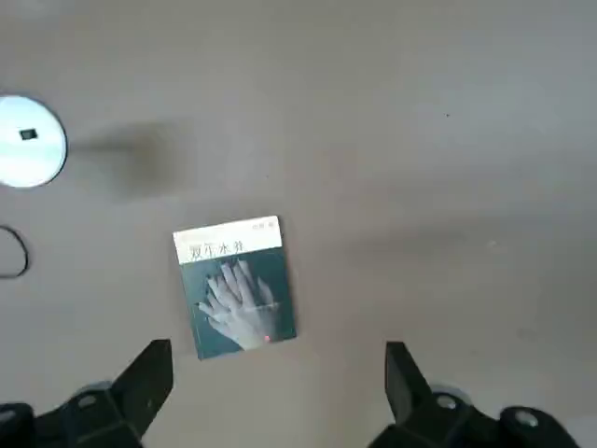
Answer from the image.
Measured left/right from the fingertips, the book sits 10.5cm to the left.
The estimated depth of the book from the camera is 57.8cm.
